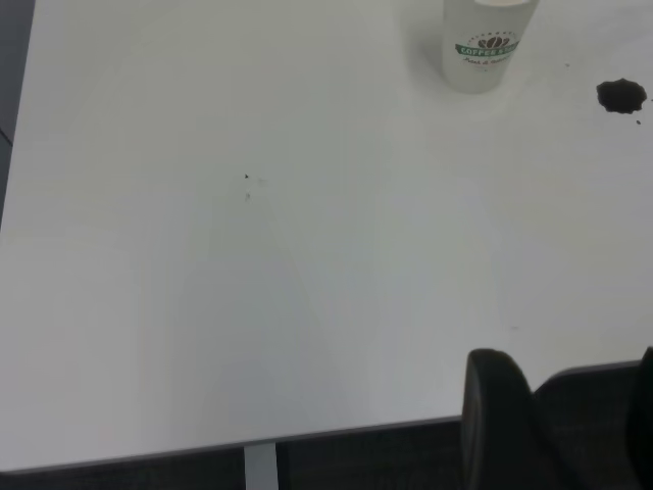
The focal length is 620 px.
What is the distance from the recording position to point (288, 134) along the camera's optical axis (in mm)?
583

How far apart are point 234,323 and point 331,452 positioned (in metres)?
0.854

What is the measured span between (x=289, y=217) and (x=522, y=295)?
8.08 inches

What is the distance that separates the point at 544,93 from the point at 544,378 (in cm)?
27.4

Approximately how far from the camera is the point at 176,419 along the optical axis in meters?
0.472

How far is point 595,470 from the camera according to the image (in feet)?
4.079

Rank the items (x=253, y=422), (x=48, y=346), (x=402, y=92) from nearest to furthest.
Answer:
(x=253, y=422) < (x=48, y=346) < (x=402, y=92)

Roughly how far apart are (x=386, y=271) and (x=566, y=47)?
29.9cm

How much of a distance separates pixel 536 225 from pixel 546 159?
0.068 metres

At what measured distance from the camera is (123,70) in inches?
24.62

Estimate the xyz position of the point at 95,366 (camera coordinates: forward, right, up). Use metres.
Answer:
(0.492, -0.186, -0.090)

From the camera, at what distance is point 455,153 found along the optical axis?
0.567 m

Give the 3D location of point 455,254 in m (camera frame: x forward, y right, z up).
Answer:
(0.522, 0.102, -0.002)

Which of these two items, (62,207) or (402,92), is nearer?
(62,207)

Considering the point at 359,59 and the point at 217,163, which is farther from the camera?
the point at 359,59

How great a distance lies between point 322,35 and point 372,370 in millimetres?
349

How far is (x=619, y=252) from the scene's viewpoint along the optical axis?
1.694ft

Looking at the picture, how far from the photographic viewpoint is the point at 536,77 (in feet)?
1.971

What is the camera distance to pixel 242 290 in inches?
20.30

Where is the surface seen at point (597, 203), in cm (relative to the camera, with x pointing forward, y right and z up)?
(53.8, 22.5, 4.2)

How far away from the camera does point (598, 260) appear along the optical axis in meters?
0.514

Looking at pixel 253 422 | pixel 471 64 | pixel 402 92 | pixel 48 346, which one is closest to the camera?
pixel 253 422

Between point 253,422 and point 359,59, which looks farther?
point 359,59
